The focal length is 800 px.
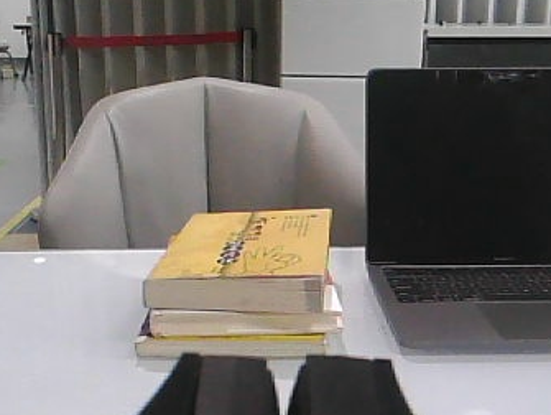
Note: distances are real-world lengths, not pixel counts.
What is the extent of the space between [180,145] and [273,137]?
0.141 meters

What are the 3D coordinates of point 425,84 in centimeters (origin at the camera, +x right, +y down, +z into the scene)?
(15.5, -12.6, 83.6)

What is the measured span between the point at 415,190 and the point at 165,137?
48.1cm

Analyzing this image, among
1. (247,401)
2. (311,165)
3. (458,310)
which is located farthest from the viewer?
(311,165)

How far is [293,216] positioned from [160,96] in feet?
1.544

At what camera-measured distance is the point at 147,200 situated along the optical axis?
118.8 cm

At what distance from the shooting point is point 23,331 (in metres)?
0.706

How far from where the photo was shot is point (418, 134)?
0.840 metres

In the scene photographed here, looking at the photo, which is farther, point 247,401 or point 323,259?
point 323,259

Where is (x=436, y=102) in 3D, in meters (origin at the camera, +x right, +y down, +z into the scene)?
(0.167, -0.108, 0.838)

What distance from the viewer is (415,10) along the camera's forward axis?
3261mm

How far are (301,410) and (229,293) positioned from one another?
54.5 cm

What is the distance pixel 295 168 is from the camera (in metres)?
1.210

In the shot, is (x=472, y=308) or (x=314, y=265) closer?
(x=314, y=265)

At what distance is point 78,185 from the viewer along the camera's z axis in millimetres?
1110

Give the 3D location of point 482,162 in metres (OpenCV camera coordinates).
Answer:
(0.218, -0.047, 0.847)

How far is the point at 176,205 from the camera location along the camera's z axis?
3.978ft

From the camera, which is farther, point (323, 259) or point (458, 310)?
point (458, 310)

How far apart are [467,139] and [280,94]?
44.7cm

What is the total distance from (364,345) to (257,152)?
0.590m

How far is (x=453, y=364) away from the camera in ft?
2.081

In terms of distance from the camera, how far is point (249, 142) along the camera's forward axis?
1222mm

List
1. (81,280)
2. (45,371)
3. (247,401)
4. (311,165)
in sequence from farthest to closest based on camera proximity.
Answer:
1. (311,165)
2. (81,280)
3. (45,371)
4. (247,401)
